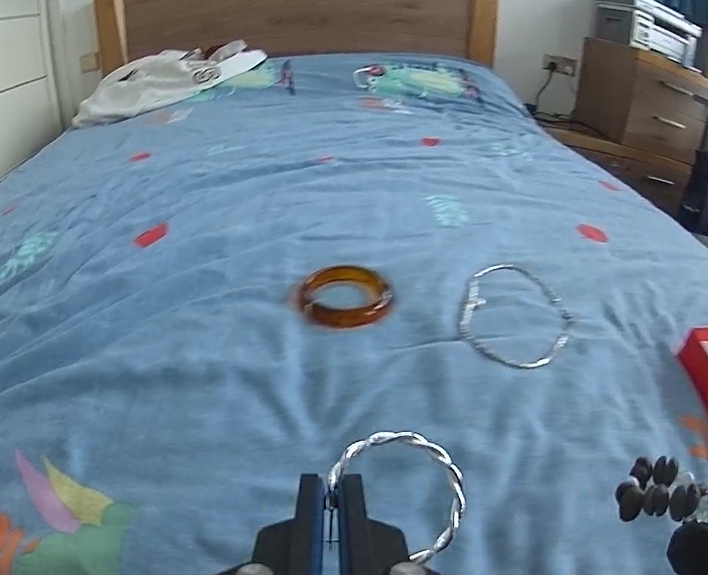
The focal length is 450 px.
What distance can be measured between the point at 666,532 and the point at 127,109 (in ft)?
4.72

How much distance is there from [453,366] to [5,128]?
1704 mm

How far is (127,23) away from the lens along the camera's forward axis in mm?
1413

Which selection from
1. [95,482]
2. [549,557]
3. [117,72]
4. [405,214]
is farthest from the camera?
[117,72]

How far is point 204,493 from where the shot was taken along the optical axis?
0.23m

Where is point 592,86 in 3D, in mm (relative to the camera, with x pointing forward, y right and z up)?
(1658, 1043, 932)

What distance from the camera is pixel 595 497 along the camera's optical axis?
0.22m

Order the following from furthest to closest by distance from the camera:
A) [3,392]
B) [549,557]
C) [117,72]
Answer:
[117,72] → [3,392] → [549,557]

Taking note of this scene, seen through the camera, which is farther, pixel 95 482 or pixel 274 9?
pixel 274 9

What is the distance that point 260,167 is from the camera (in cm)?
64.6

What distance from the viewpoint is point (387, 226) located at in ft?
1.62

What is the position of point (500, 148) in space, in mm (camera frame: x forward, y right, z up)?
(855, 294, 290)

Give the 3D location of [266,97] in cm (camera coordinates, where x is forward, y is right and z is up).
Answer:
(117.7, -23.4, 54.2)

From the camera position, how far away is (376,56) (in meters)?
1.40

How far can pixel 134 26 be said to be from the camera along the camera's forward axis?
4.672 feet

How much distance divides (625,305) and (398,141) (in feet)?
1.75

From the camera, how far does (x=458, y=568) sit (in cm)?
19.7

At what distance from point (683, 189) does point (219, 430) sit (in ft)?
7.06

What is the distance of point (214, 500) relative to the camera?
0.22 meters

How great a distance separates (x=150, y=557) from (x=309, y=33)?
176.6 centimetres

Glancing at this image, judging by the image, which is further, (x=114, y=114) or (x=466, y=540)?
(x=114, y=114)

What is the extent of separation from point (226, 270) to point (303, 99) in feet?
2.96

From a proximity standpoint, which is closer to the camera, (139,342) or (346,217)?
(139,342)
